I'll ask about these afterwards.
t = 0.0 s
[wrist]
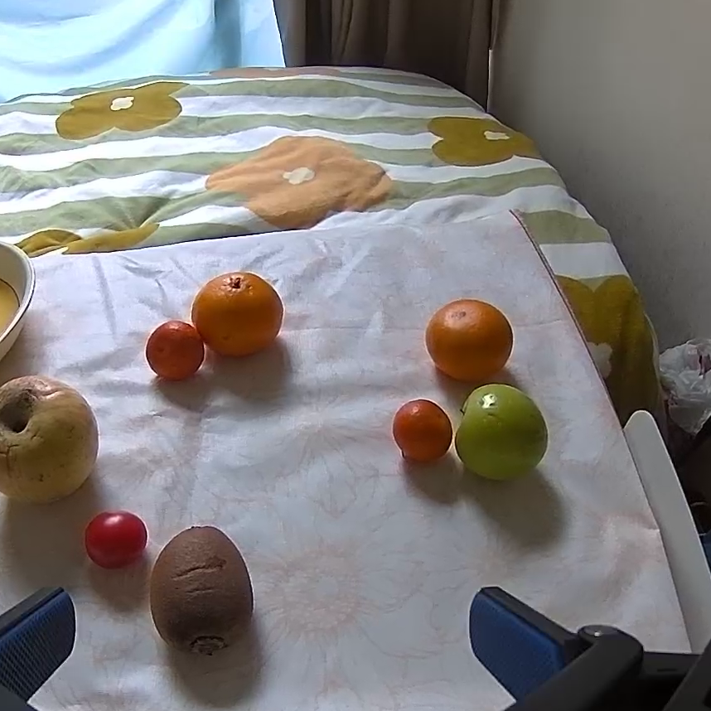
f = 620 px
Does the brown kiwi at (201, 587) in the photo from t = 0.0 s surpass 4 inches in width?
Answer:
no
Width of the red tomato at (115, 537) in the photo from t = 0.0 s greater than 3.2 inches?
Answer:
no
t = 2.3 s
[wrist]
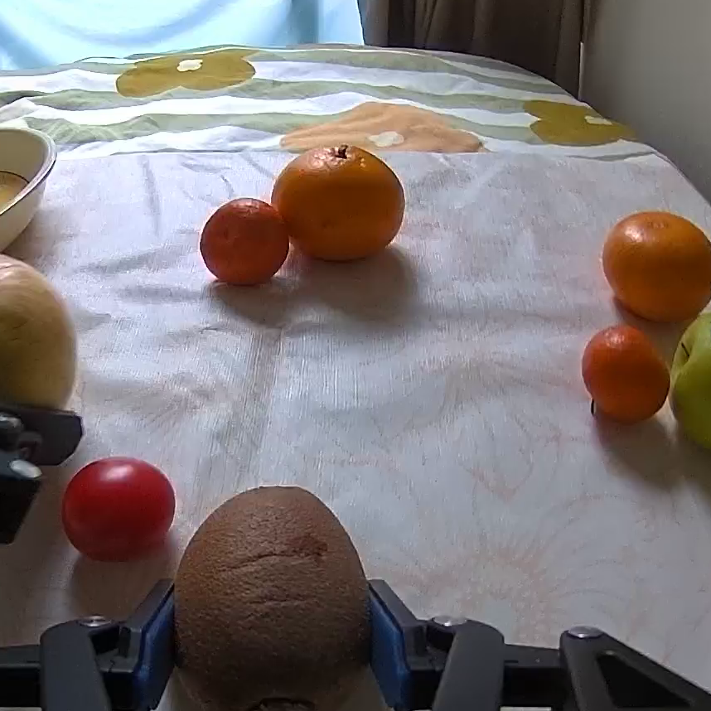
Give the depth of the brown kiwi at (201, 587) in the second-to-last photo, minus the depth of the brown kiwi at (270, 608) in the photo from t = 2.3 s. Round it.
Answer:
7 inches
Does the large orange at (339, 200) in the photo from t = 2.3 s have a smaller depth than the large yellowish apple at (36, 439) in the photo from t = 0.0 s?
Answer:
yes
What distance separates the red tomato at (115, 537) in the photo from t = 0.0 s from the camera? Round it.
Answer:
around 12 inches
